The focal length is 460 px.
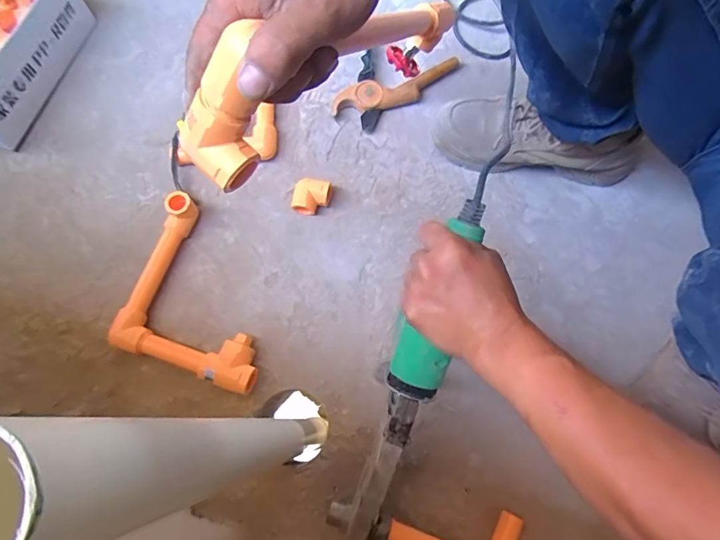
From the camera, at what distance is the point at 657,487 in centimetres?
26.9

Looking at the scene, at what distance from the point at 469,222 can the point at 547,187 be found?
0.331 meters

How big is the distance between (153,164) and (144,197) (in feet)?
0.195

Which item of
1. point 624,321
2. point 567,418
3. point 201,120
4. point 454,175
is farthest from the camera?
point 454,175

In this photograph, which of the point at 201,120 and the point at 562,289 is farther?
the point at 562,289

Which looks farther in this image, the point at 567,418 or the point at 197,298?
the point at 197,298

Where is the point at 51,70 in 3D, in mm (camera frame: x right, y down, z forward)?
(-480, -310, 709)

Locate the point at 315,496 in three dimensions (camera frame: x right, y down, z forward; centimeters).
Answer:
(-5.3, 27.0, 54.2)

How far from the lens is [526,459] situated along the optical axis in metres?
0.544

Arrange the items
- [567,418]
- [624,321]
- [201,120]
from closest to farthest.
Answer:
[201,120]
[567,418]
[624,321]

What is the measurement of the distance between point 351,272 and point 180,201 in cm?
25.2

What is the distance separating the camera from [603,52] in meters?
0.356

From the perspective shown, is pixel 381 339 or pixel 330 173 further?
pixel 330 173

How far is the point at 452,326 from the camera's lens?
377mm

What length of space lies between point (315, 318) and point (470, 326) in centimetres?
28.8

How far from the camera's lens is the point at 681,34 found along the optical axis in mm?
325

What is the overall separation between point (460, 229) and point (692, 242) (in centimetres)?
43.2

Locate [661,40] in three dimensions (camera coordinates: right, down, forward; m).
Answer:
(0.221, -0.169, 0.334)

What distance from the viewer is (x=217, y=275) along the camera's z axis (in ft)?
2.090

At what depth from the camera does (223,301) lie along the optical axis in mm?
625

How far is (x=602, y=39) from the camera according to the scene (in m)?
0.342

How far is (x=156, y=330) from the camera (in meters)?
0.600

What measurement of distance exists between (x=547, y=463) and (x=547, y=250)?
27.4 centimetres
